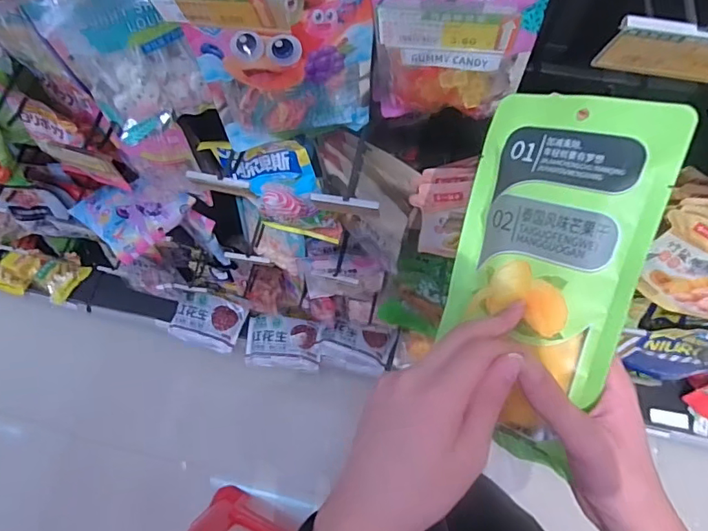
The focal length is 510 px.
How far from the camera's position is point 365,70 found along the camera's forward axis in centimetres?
53.3

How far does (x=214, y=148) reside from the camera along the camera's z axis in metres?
0.71

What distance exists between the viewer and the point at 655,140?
31.3cm

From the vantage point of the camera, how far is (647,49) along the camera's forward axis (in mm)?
326

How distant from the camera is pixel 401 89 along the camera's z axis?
1.761ft

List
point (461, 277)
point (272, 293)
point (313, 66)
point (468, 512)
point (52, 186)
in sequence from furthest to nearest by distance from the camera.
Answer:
point (272, 293), point (52, 186), point (468, 512), point (313, 66), point (461, 277)

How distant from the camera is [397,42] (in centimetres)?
35.0

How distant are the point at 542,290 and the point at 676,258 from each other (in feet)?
1.41

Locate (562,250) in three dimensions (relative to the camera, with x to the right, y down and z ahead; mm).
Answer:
(135, -10, 335)

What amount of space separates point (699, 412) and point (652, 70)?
1342mm

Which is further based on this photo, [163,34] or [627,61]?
[163,34]

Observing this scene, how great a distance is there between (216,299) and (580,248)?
1211 mm

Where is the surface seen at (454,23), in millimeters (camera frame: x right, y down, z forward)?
(63, -154, 324)

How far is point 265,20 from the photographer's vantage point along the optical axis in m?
0.35

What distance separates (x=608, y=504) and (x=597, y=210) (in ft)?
0.58

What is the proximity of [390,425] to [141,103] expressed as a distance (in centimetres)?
45.3

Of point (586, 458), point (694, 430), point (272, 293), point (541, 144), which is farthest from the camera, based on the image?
point (694, 430)

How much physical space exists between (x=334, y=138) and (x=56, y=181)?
2.186 ft

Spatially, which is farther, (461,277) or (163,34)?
(163,34)

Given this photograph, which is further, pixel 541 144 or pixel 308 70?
pixel 308 70

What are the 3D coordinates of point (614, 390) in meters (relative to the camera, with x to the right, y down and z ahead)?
(0.162, 0.078, 0.328)

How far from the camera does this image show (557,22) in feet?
2.07

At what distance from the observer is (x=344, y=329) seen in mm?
1366
